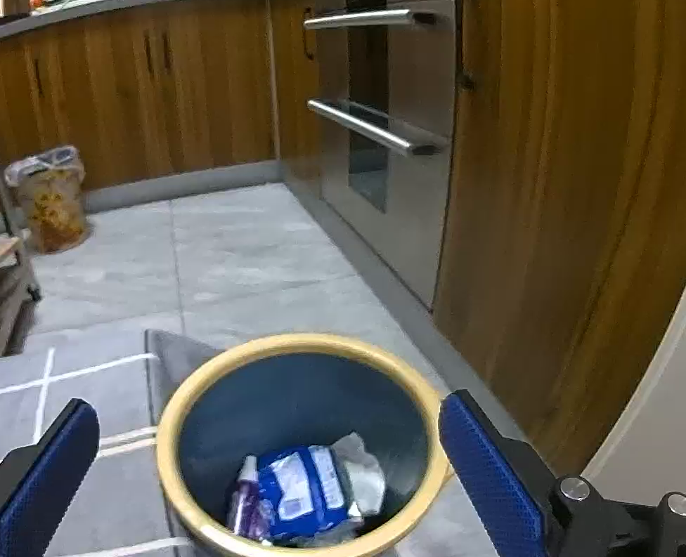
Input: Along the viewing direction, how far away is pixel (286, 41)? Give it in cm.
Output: 122.9
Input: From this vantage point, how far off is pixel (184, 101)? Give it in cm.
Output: 137.9
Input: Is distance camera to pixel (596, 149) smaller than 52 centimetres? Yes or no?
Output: yes
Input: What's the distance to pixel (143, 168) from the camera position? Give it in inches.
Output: 56.7
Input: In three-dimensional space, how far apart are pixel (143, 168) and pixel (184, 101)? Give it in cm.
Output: 29.3
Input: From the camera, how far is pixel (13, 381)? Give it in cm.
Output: 41.1
